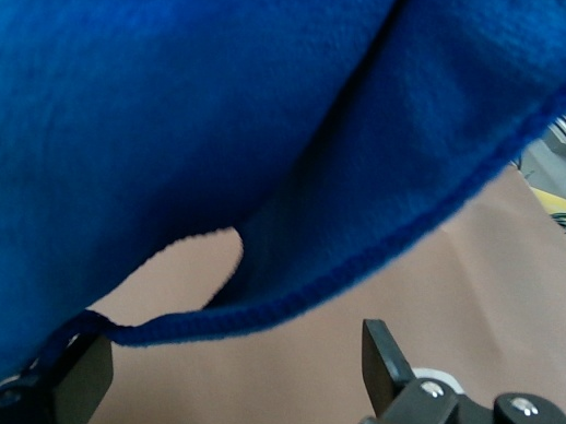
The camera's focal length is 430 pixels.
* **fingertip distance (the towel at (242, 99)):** 0.106 meters
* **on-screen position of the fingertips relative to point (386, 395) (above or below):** above
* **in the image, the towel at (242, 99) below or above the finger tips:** above
